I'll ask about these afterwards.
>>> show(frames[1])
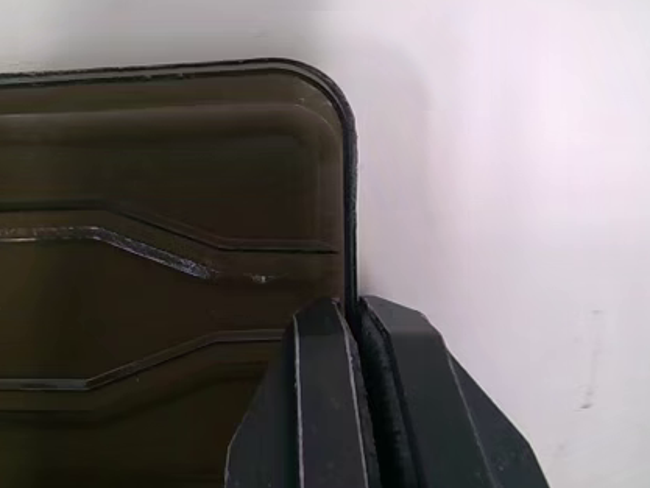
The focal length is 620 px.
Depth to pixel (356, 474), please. 2.3 inches
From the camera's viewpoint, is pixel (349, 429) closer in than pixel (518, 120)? Yes
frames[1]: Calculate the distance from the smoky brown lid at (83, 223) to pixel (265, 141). 1.4 inches
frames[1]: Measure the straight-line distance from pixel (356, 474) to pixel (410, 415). 0.4 inches
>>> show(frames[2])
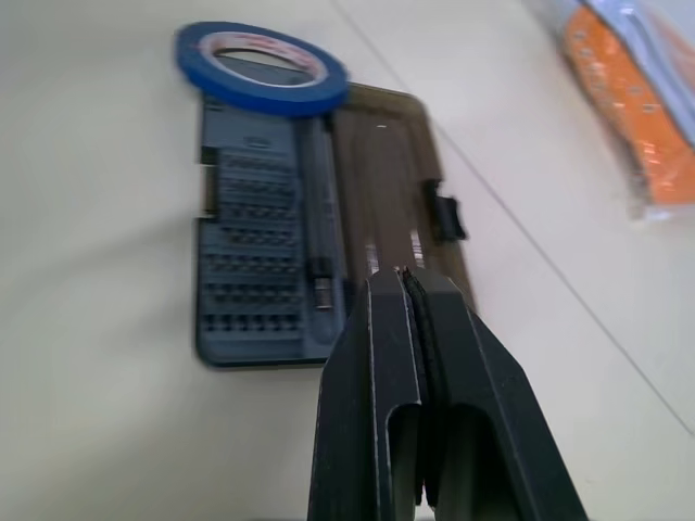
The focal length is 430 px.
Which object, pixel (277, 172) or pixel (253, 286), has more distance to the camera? Pixel (277, 172)
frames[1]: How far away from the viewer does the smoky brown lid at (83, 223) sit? 4.3 inches
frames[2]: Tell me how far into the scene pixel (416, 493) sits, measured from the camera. 2.4 inches
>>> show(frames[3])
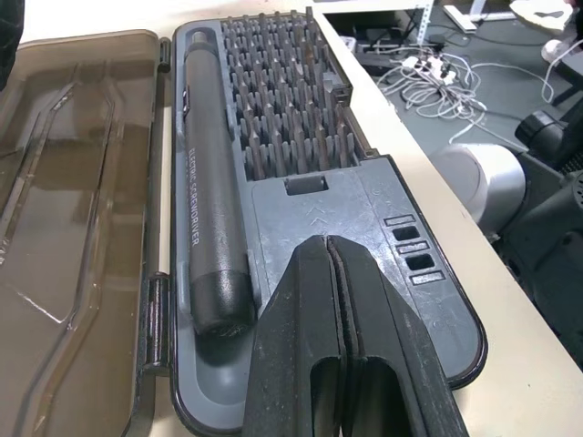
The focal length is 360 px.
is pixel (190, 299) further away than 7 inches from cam No
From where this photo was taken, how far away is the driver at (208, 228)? 4.2 inches
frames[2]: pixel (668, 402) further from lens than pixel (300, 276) Yes
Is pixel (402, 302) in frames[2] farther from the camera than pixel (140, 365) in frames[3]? No
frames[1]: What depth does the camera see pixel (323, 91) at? 4.4 inches
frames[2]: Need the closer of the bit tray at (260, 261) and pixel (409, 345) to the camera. Pixel (409, 345)
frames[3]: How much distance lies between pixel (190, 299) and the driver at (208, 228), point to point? 0.9 inches
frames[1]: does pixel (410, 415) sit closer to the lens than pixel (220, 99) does Yes
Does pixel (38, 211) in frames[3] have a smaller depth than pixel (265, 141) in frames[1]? No
